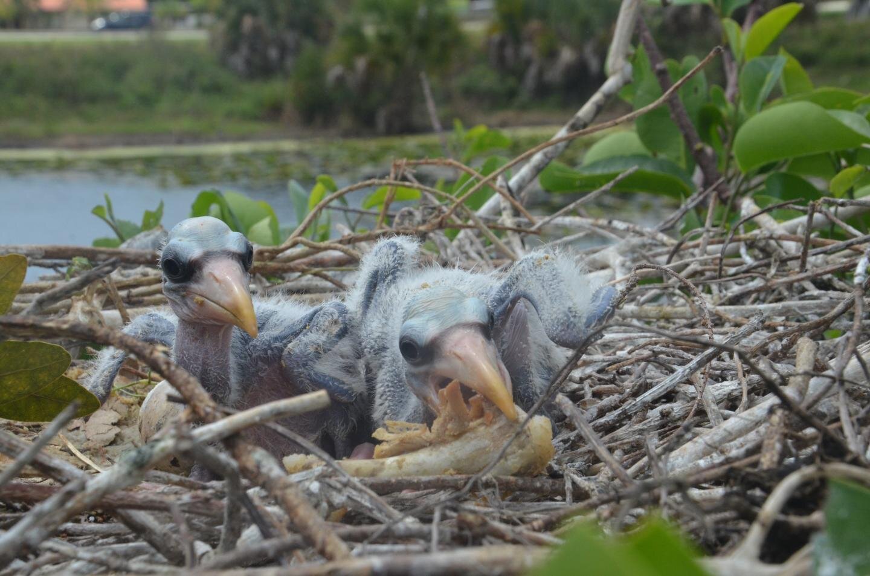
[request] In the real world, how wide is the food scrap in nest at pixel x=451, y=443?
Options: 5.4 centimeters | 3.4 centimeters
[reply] 3.4 centimeters
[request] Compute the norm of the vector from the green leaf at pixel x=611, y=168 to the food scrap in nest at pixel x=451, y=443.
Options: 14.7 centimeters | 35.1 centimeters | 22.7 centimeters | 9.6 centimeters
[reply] 35.1 centimeters
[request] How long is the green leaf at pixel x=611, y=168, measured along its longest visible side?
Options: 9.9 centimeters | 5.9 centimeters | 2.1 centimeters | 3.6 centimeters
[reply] 9.9 centimeters
